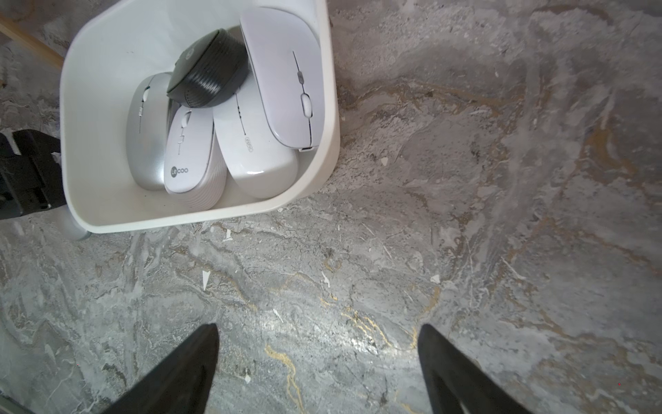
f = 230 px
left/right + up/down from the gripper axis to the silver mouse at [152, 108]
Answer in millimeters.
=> Left 167 millimeters, then up 64 millimeters
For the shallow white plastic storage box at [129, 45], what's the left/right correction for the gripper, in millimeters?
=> Left 170 millimeters
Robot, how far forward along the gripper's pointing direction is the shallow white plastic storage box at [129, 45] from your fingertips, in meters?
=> 0.180 meters
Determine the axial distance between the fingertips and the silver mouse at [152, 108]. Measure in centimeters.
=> 18.4 centimeters
